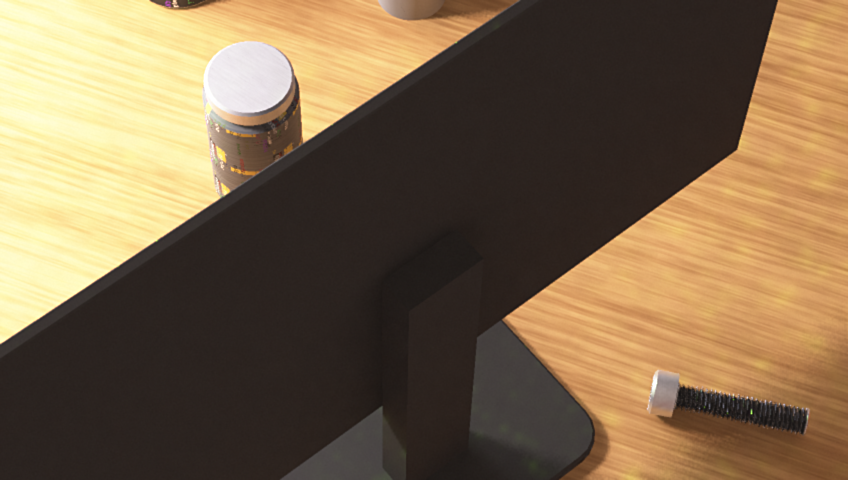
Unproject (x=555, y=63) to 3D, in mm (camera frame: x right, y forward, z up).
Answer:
(72, 1160, 96)

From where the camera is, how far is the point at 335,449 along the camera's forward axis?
4.776ft

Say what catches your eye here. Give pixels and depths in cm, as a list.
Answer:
- bolt (723, 405): 146.4 cm

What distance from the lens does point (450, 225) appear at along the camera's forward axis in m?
1.226

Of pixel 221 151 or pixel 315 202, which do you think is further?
pixel 221 151

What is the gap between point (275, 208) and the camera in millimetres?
1062

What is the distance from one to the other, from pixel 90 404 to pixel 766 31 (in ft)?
1.673

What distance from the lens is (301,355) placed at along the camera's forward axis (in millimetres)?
1219

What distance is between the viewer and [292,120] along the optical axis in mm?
1468

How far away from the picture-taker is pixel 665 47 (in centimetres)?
124.7

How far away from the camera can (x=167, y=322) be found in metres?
1.074

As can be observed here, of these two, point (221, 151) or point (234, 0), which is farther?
point (234, 0)

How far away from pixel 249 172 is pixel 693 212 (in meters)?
0.329

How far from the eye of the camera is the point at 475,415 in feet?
4.823

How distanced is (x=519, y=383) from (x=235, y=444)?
293mm

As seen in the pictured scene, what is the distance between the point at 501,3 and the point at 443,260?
477mm

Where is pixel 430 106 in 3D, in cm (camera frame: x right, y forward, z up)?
(0.3, 109.5, 6.9)

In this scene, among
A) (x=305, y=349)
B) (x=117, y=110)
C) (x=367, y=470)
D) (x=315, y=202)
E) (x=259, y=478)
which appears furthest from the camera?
(x=117, y=110)
